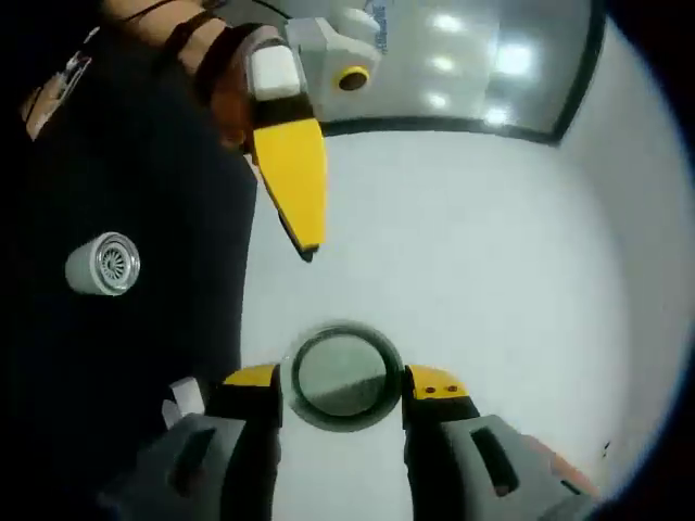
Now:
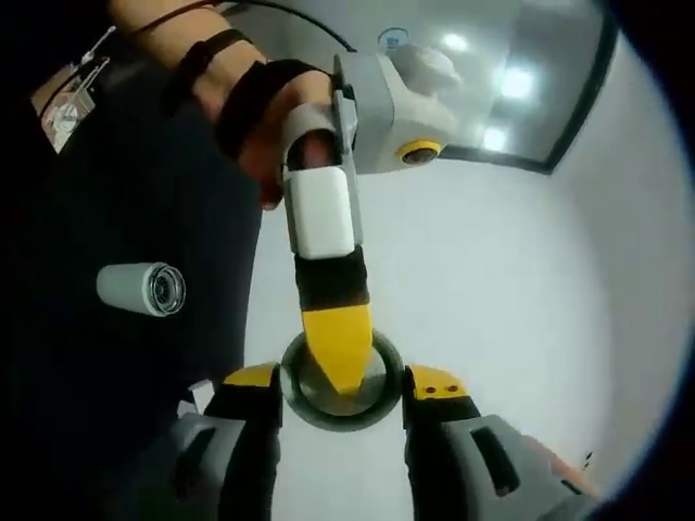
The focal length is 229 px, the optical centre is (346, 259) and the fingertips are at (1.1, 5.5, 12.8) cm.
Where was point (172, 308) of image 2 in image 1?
[126, 285]
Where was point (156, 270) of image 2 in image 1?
[106, 241]
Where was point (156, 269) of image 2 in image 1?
[109, 241]
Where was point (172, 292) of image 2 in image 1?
[126, 267]
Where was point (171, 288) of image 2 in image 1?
[125, 262]
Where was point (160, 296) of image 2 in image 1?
[113, 272]
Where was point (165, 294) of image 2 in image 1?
[121, 271]
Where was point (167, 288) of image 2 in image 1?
[123, 263]
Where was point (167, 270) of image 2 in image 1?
[119, 241]
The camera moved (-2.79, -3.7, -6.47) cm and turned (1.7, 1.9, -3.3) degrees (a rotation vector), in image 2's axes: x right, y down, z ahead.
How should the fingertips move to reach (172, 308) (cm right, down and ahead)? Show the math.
In image 1: (126, 285)
Lens distortion: too large to triangulate
Depth ≈ 19.6 cm
Right of the camera ≈ -19.5 cm
Down from the camera ≈ 5.5 cm
Offset = (right, down, depth) − fingertips = (-19.5, 5.5, 19.6) − (1.1, 5.5, 12.8) = (-20.6, 0.0, 6.8) cm
Between the fingers? no
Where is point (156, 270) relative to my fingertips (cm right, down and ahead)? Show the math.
In image 1: (106, 241)
Lens distortion: too large to triangulate
Depth ≈ 18.1 cm
Right of the camera ≈ -20.2 cm
Down from the camera ≈ 1.2 cm
Offset = (right, down, depth) − fingertips = (-20.2, 1.2, 18.1) − (1.1, 5.5, 12.8) = (-21.3, -4.3, 5.3) cm
Between the fingers? no
